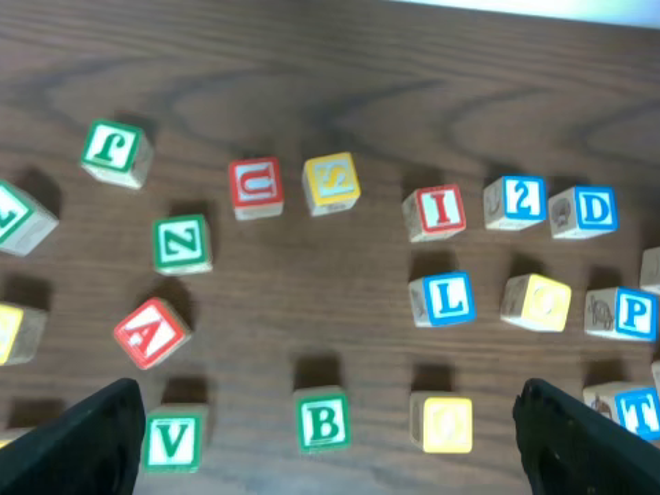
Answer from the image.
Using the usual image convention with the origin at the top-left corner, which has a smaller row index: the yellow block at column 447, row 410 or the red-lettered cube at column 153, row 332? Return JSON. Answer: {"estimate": "the red-lettered cube"}
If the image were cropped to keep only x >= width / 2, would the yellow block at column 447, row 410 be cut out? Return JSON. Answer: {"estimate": "no"}
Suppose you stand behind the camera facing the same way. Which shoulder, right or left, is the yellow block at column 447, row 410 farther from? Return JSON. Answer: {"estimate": "left"}
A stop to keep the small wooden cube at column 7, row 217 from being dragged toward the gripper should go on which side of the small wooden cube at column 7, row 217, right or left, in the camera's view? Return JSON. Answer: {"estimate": "right"}
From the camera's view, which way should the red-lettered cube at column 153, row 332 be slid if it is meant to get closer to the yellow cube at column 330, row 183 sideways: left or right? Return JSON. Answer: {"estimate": "right"}
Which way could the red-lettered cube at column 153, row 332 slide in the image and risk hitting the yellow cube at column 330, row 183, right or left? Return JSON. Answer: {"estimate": "right"}
